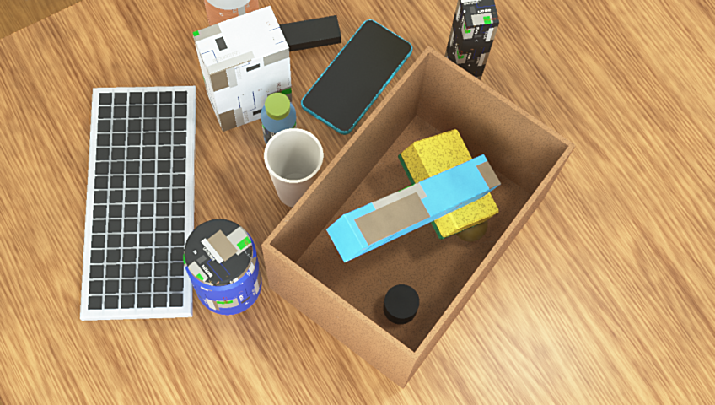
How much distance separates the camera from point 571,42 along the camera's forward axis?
4.363 feet

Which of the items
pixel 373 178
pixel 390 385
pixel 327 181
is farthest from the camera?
pixel 373 178

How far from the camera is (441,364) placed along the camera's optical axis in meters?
1.174

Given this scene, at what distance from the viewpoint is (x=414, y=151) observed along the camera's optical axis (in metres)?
1.140

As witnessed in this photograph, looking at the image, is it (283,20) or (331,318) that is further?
(283,20)

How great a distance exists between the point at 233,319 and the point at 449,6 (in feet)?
1.681

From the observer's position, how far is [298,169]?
1237 mm

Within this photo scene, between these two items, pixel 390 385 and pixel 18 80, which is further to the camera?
pixel 18 80

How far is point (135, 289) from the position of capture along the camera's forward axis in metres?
1.179

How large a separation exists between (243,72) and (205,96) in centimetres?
15.3

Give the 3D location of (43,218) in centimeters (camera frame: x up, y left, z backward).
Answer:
(-1.9, 38.6, -122.0)

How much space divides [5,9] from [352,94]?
140.4cm

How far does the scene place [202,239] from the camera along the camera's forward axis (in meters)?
1.077

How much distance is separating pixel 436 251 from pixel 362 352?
16.3 centimetres

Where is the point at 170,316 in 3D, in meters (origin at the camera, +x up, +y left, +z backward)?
(-0.135, 0.221, -1.177)

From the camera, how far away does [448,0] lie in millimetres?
1346

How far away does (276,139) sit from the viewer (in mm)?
1154

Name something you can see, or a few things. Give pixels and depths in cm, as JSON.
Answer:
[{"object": "box", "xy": [411, 207], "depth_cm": 104.6}, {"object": "cap", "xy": [400, 304], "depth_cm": 116.2}]
